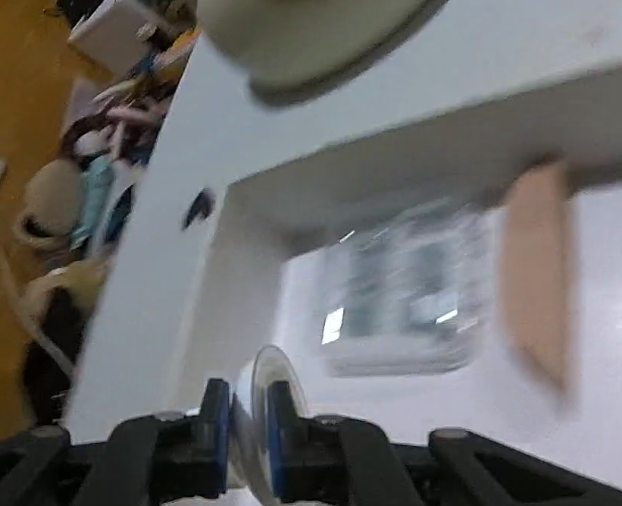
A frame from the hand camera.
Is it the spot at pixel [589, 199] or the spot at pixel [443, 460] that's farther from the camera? the spot at pixel [589, 199]
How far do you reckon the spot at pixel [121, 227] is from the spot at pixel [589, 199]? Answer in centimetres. 76.5 centimetres
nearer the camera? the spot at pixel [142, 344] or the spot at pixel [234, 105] the spot at pixel [142, 344]
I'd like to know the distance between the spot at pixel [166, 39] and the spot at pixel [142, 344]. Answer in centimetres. 72.2 centimetres
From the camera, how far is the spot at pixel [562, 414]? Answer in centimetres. 17.0 centimetres
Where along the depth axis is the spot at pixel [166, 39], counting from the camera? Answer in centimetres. 90.7 centimetres
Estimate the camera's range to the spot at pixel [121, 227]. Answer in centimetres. 84.7 centimetres
